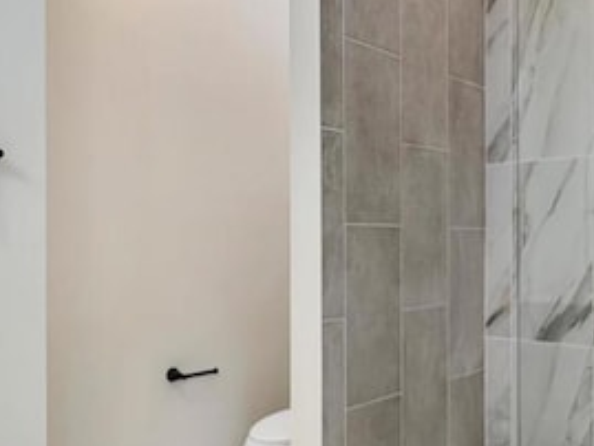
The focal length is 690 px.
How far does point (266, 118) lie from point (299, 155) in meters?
1.14

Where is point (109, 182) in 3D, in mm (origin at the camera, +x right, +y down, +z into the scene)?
(-666, -147, 2675)

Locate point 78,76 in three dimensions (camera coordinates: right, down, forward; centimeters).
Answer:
(-75, -51, 259)

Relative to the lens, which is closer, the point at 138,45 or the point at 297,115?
the point at 297,115

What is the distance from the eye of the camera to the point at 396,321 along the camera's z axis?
232cm

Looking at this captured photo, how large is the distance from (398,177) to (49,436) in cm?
149

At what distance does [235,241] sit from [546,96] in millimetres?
1455

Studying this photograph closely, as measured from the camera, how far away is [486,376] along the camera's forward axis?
2.73 meters

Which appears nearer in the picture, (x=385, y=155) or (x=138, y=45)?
(x=385, y=155)

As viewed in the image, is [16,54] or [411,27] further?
[411,27]

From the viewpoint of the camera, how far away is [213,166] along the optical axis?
9.88ft

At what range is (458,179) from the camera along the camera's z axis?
261 cm

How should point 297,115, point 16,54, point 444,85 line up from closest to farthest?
1. point 16,54
2. point 297,115
3. point 444,85

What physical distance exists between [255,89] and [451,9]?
3.23ft

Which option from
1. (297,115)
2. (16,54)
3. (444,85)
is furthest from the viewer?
(444,85)

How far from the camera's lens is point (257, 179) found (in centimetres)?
319

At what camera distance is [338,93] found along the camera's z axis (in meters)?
2.13

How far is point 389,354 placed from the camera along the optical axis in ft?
7.53

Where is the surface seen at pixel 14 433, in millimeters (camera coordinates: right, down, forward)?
(-658, 506, 1755)

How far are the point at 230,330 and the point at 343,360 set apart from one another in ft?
3.32

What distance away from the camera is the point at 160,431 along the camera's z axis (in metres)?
2.79

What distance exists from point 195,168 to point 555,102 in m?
1.47

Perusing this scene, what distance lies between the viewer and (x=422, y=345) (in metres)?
2.44
